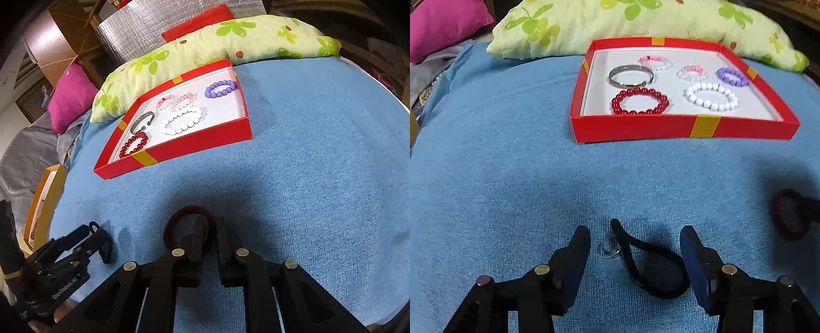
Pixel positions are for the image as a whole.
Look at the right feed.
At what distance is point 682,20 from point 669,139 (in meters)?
0.297

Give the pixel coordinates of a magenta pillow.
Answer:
(445, 15)

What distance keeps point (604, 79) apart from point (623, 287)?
25.8 centimetres

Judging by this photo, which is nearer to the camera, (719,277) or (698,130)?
(719,277)

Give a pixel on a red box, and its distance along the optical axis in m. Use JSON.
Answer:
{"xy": [634, 130], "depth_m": 0.187}

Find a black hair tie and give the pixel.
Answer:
(630, 255)

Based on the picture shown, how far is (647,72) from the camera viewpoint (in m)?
0.281

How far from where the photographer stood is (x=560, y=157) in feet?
0.624

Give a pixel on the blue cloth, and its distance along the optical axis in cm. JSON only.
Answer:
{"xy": [499, 182], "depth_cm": 17.7}

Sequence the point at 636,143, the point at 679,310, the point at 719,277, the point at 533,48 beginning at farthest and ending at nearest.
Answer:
the point at 533,48 > the point at 636,143 > the point at 679,310 > the point at 719,277

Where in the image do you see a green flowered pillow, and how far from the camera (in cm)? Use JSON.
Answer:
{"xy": [634, 21], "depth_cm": 32.5}

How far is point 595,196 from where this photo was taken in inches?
6.36

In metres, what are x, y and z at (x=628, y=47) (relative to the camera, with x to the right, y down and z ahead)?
(0.021, -0.234, 0.352)

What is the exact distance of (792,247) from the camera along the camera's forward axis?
0.376ft

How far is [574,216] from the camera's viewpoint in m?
0.152

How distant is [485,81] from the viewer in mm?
353

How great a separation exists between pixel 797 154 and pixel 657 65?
0.244 m

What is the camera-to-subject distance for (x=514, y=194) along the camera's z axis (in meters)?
0.167

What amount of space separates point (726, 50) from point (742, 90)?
134 mm

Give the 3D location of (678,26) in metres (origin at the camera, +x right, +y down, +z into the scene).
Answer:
(0.117, -0.279, 0.321)

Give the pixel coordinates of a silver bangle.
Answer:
(632, 76)

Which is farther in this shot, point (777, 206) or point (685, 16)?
point (685, 16)

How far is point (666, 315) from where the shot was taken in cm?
10.4
